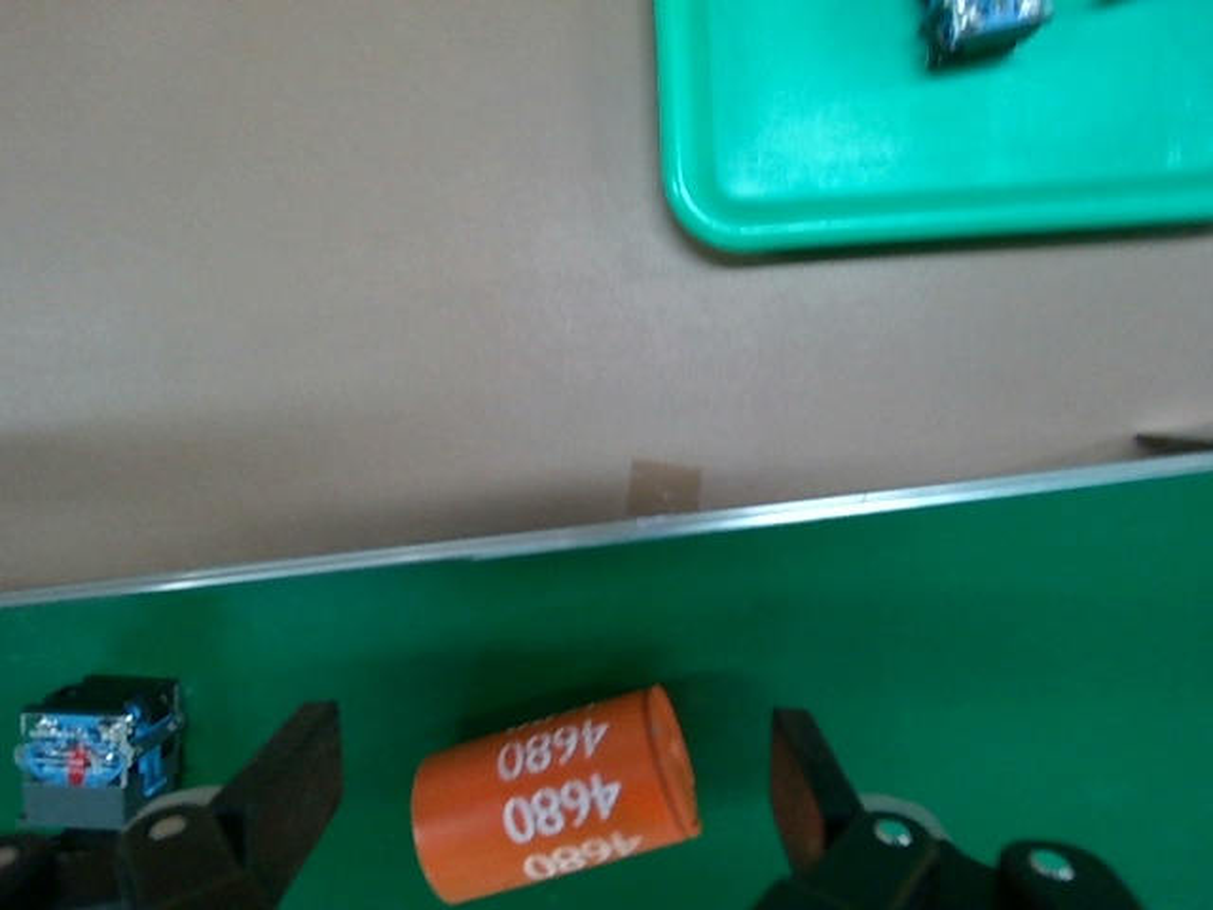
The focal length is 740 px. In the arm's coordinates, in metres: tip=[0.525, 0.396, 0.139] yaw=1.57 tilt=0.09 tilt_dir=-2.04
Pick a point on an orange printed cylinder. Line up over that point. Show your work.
Orange printed cylinder: pixel (558, 795)
Going straight down, the gripper lands at: (594, 622)
Error right in the image: about -0.005 m
Error up in the image: about -0.032 m
Image right, in the arm's axes = (cos(yaw), sin(yaw)) = (cos(1.57), sin(1.57)) = (0.001, 1.000)
Image up, in the arm's axes = (-sin(yaw), cos(yaw)) = (-1.000, 0.001)
Move = error right * image right + error up * image up = -0.005 * (0.001, 1.000) + (-0.032) * (-1.000, 0.001) = (0.032, -0.005) m
Target = tip + move = (0.525, 0.396) + (0.032, -0.005) = (0.557, 0.391) m
Distance to move = sqrt(0.032^2 + (-0.005)^2) = 0.032 m
Lined up to begin with (within 0.02 m)? 0.032 >= 0.02, so no
